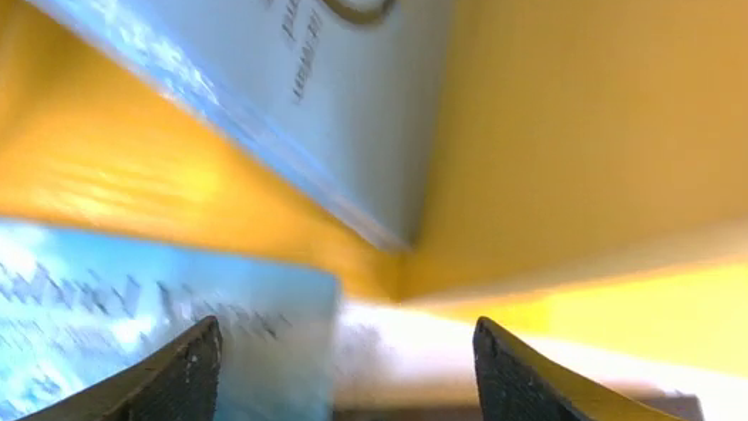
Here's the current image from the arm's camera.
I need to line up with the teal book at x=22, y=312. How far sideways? left by 8.5 cm
